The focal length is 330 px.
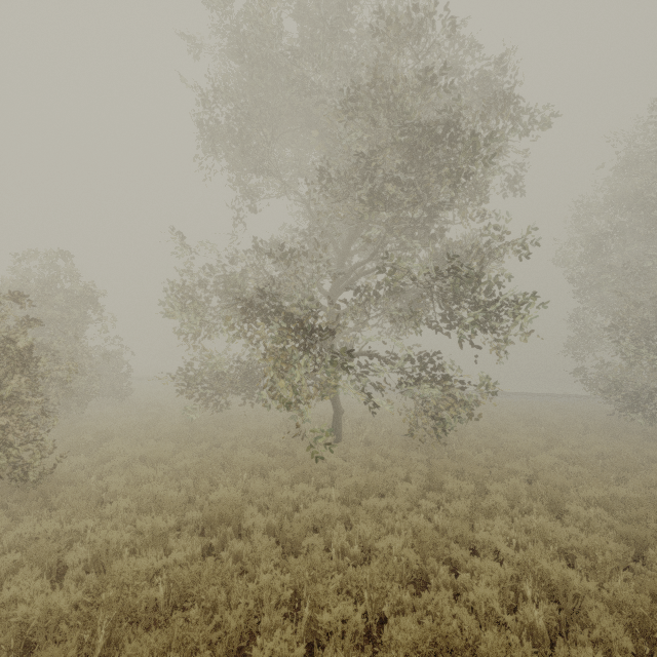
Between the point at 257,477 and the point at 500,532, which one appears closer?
the point at 500,532

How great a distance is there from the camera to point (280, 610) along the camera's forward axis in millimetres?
4398

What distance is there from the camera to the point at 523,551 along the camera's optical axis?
19.1 feet

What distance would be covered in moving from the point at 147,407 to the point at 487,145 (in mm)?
17926

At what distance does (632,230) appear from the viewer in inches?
697

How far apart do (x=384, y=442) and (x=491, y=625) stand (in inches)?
332

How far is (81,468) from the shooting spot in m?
9.37

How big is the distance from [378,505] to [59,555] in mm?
5846

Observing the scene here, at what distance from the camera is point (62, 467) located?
8.51 m

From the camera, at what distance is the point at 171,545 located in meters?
5.69

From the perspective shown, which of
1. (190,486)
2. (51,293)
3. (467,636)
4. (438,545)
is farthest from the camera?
(51,293)

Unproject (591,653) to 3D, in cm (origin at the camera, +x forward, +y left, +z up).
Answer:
(366, -293, -362)

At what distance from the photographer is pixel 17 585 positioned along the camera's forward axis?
444 cm

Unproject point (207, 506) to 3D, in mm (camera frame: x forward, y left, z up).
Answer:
(6875, 2524, -3728)

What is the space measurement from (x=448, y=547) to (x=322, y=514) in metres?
2.48

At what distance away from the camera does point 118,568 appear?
4523 mm

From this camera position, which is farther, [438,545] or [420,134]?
[420,134]

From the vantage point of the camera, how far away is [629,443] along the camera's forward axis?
13938mm

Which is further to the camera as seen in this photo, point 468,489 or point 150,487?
point 468,489

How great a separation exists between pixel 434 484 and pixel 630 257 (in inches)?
830

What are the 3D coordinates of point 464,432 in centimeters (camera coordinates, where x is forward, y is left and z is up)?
(1558, -645, -494)

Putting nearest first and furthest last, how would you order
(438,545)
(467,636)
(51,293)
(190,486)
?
1. (467,636)
2. (438,545)
3. (190,486)
4. (51,293)

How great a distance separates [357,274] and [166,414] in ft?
42.1
